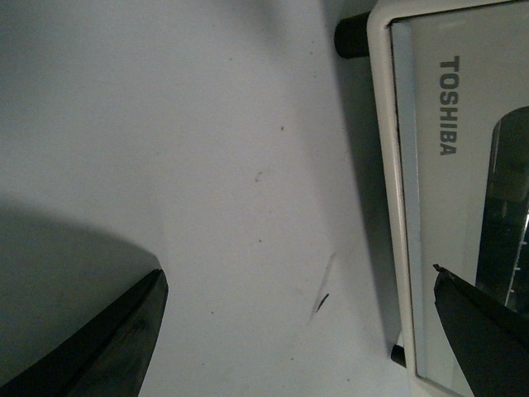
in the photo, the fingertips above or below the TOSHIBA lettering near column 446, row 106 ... Below
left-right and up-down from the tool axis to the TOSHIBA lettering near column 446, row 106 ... Right: 5.9 cm, up: 4.0 cm
